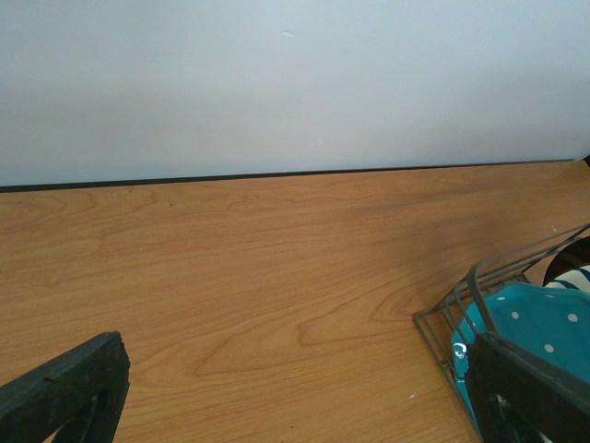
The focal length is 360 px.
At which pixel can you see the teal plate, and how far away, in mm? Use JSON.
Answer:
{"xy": [530, 318], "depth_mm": 317}

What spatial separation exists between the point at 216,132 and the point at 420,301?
1.015 ft

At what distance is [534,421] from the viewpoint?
0.068 meters

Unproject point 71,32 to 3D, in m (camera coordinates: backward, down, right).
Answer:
(-0.253, -0.135, -0.157)

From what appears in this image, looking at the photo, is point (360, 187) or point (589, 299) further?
point (360, 187)

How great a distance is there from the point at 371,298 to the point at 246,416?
187mm

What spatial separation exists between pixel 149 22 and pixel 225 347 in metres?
0.283

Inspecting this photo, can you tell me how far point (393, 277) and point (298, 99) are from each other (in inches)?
9.39

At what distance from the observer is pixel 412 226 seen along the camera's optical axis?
0.493 m

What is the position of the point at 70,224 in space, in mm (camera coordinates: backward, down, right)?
(-360, 2, -223)

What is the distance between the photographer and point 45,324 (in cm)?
31.3

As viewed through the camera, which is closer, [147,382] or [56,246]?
[147,382]

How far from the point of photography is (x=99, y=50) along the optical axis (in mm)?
270

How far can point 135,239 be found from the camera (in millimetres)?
373

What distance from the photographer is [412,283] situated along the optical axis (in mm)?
446

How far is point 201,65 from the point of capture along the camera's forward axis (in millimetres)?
304

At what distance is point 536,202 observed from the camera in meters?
0.599

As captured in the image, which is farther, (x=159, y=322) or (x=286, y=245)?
(x=286, y=245)
